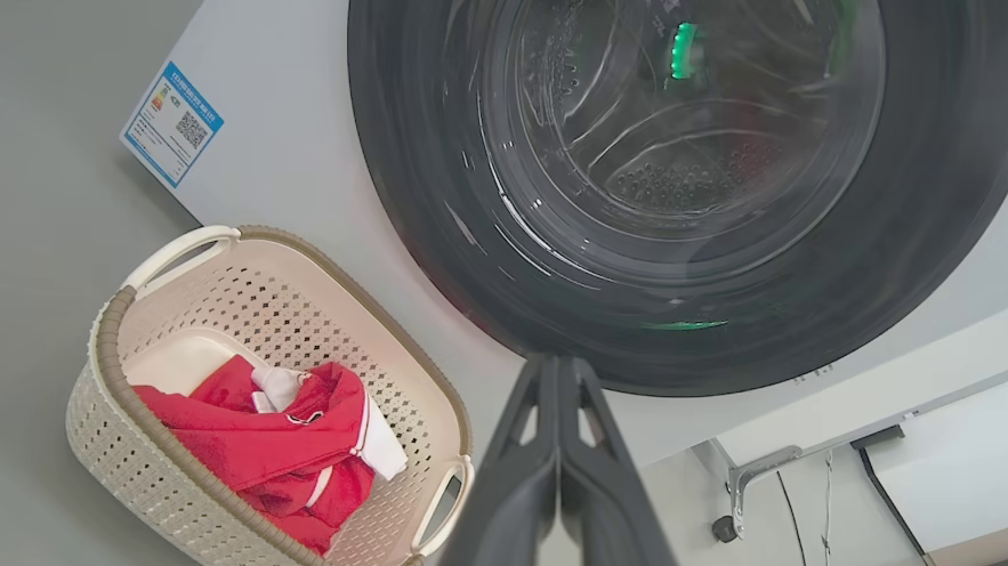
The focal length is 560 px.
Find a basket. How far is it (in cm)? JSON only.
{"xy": [259, 300], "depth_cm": 49.4}
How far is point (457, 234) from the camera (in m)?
0.464
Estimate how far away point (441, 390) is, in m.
0.526
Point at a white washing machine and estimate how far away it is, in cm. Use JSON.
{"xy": [868, 61], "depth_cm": 36.8}
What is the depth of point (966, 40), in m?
0.327
